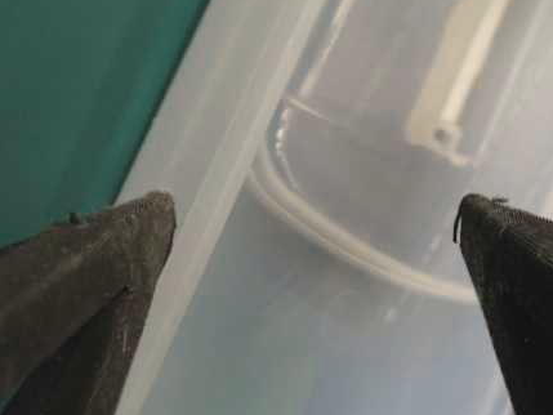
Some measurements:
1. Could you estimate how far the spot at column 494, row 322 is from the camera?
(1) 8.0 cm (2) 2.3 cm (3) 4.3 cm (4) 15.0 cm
(4) 15.0 cm
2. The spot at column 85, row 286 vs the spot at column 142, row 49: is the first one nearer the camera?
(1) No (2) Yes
(2) Yes
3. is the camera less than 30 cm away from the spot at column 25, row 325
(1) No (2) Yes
(2) Yes
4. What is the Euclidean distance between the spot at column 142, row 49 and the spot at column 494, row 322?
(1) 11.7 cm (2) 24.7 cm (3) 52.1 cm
(1) 11.7 cm
